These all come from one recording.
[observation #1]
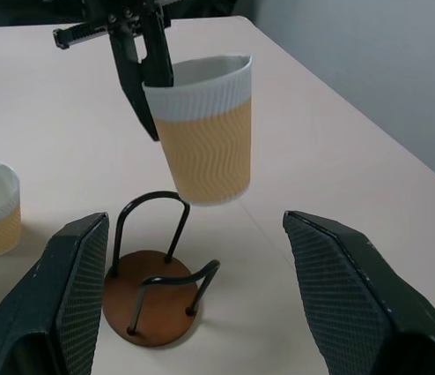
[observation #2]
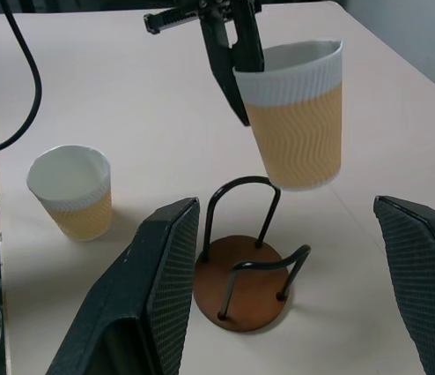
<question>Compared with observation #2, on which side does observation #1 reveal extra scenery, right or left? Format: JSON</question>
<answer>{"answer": "right"}</answer>
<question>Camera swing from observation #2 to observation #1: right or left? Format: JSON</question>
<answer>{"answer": "right"}</answer>
